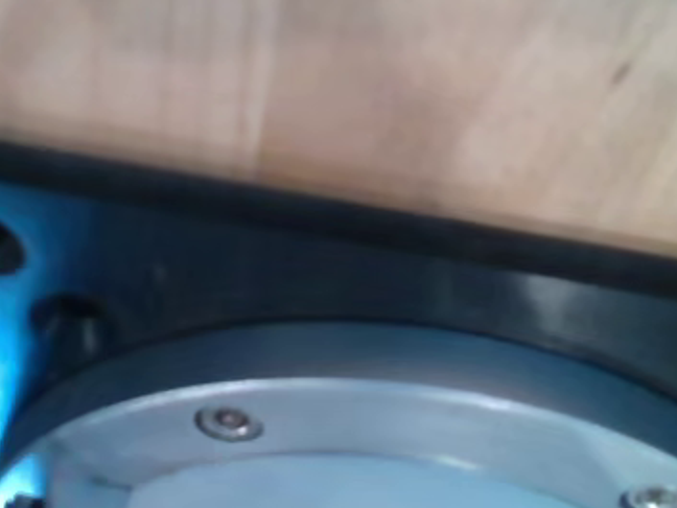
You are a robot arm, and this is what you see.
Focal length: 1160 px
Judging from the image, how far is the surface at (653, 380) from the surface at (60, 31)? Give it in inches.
3 inches

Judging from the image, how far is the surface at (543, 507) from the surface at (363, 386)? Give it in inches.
1 inch

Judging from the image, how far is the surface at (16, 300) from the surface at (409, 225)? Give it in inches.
2 inches

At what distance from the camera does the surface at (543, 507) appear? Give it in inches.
Looks like 6 inches.

